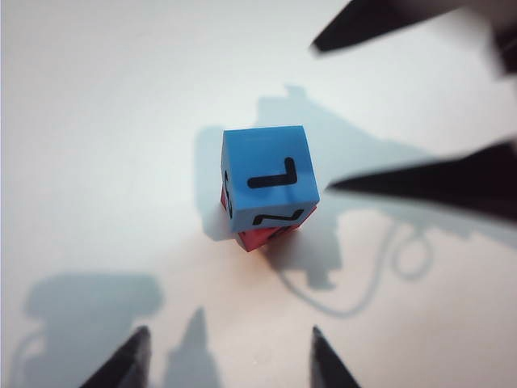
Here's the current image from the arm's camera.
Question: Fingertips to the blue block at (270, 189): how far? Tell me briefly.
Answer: The separation between the fingertips and the blue block at (270, 189) measures 12.4 cm.

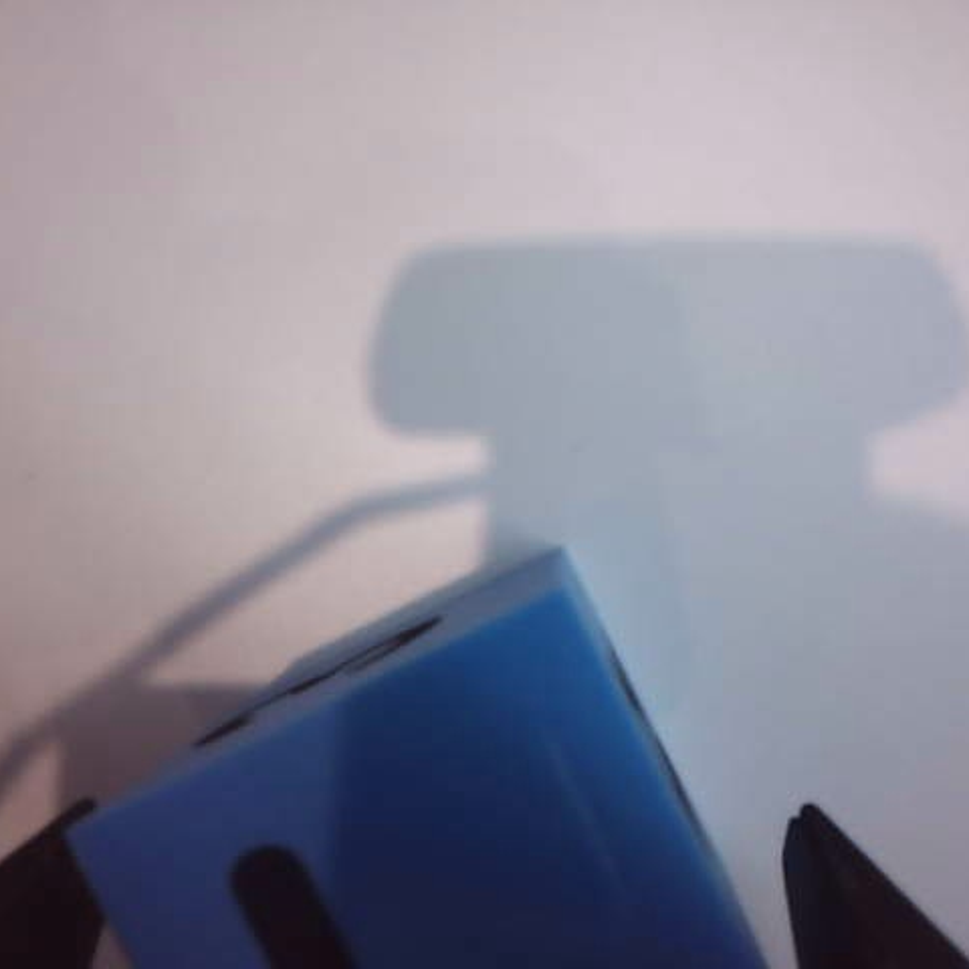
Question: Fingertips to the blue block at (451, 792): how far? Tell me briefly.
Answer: The separation between the fingertips and the blue block at (451, 792) measures 1.9 cm.

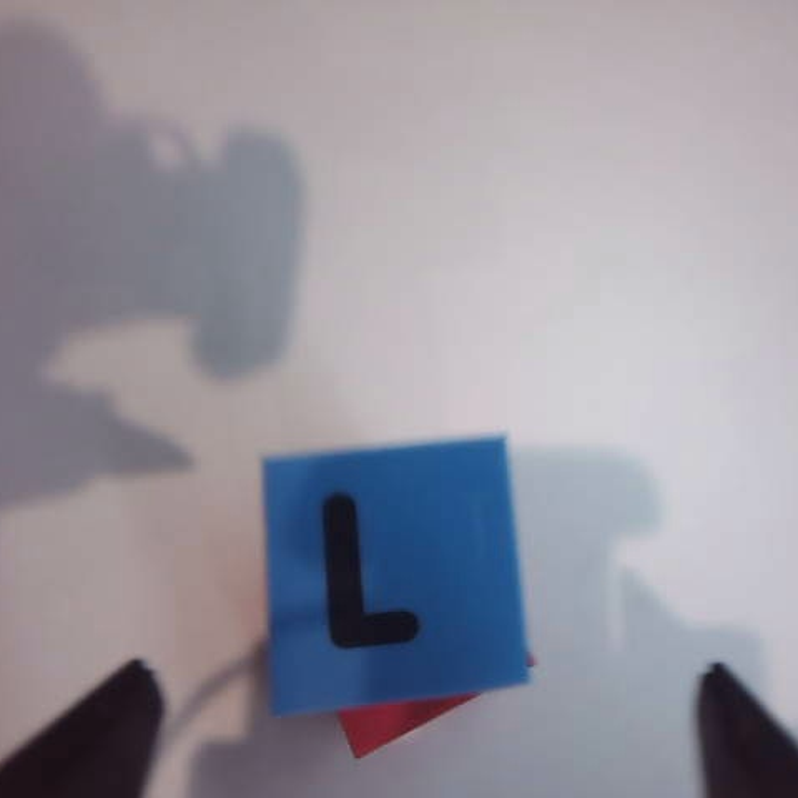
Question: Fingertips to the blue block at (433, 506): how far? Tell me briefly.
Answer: The separation between the fingertips and the blue block at (433, 506) measures 5.5 cm.

